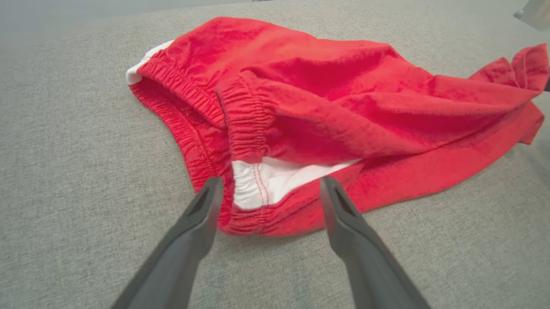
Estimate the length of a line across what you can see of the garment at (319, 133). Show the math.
Actual span ≈ 28.0 cm
Opposite edges: (163, 120), (507, 150)
Apparent span = √((507 − 163)² + (150 − 120)²) = 345 px
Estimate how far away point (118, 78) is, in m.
0.223
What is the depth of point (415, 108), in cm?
17.1
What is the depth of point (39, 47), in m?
0.252
